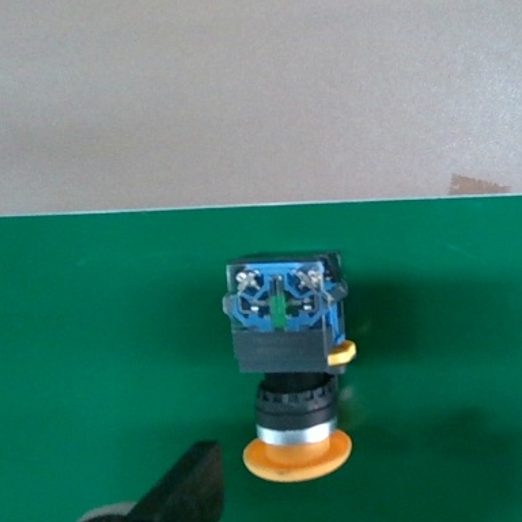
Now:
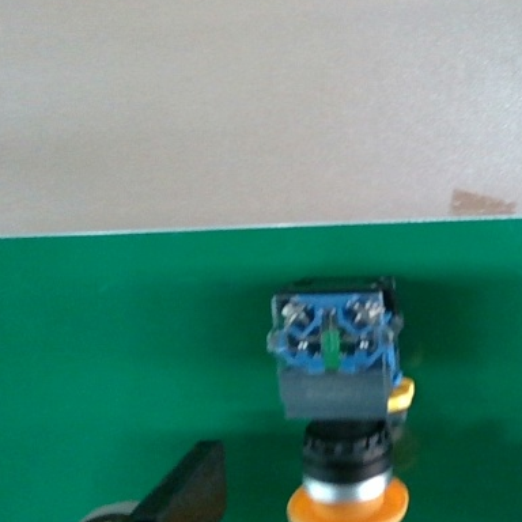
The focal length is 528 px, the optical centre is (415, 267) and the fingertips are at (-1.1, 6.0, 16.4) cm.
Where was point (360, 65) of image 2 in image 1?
[367, 60]
